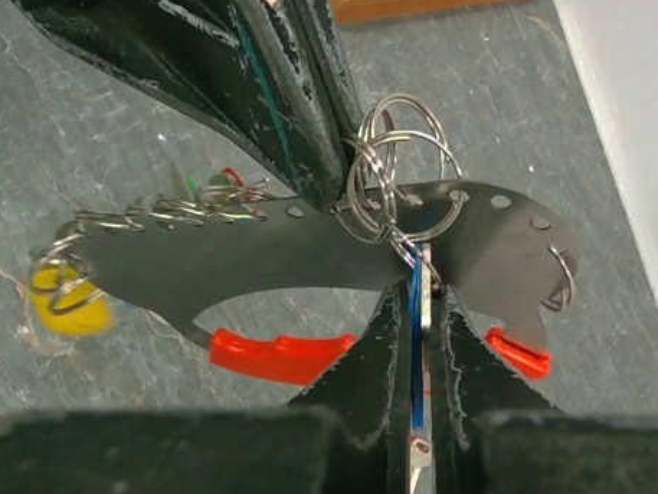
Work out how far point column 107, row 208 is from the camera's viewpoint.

Roughly 45.7 cm from the viewpoint.

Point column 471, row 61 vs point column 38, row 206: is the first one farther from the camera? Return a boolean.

true

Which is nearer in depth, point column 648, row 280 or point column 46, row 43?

Point column 46, row 43, by the look of it.

